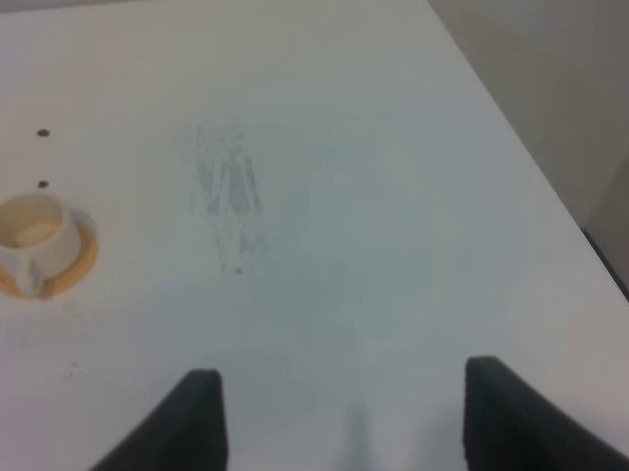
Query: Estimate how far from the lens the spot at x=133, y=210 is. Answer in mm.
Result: 456
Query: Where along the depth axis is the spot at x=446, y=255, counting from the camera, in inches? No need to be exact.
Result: 17
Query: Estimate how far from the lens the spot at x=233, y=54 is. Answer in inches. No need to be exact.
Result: 23
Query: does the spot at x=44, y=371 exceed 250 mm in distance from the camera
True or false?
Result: True
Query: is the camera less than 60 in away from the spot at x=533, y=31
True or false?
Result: True
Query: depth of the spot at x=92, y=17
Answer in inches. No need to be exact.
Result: 25
